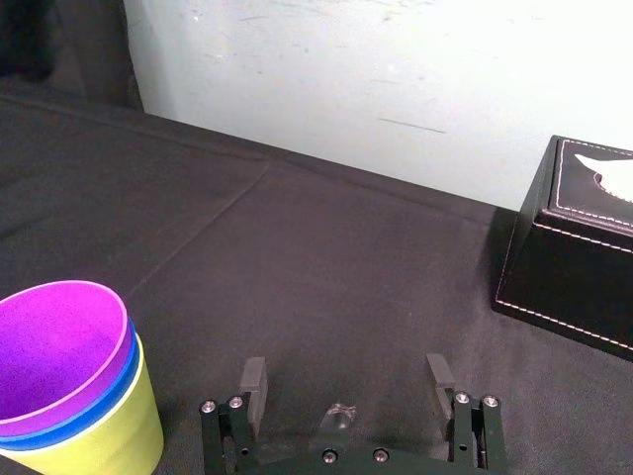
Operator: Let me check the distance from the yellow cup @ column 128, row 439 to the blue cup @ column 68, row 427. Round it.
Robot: 4 cm
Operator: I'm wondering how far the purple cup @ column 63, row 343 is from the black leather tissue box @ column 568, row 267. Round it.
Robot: 30 cm
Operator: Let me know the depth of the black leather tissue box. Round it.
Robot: 25 cm
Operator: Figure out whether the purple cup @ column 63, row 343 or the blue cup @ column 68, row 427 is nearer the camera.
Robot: The blue cup
